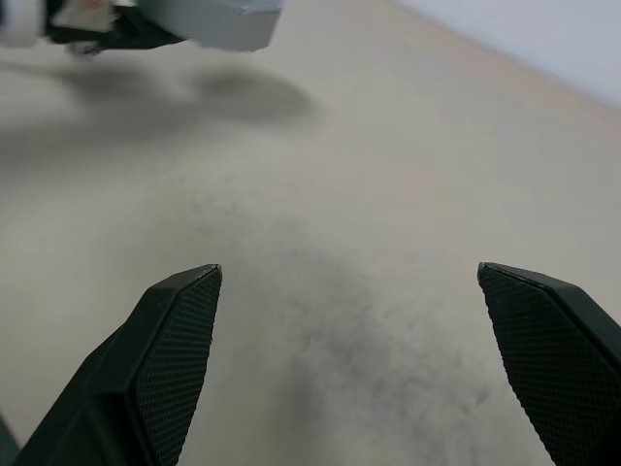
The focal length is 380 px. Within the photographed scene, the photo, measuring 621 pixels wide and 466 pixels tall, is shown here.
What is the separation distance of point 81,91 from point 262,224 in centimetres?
16.3

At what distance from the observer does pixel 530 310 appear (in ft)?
0.26

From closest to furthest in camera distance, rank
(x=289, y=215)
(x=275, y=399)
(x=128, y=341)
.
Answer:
(x=128, y=341) → (x=275, y=399) → (x=289, y=215)

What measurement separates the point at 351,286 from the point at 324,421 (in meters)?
0.07

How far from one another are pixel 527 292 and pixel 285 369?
10.1 centimetres

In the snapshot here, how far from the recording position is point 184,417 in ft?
0.25

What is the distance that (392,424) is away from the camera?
149mm

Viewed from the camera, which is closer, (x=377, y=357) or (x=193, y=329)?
(x=193, y=329)

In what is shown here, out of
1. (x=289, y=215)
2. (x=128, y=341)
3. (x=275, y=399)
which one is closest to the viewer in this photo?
(x=128, y=341)

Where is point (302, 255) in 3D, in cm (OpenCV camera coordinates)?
(-0.1, 1.2, 19.9)

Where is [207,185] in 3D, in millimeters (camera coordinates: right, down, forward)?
(-56, -27, 222)

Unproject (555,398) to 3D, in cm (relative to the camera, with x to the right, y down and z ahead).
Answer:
(4.7, 3.1, 7.1)

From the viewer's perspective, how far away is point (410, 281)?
200 mm

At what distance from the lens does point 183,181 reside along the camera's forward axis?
8.70 inches

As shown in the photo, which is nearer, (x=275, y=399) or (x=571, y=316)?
(x=571, y=316)

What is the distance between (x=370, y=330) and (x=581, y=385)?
114 mm

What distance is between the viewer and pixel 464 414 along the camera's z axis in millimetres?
156

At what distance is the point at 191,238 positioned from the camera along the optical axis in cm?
19.3

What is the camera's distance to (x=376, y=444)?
14.2cm

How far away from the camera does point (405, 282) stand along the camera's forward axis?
199mm

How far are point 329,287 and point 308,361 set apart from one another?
40 mm

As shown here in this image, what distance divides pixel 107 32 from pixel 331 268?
0.17 m
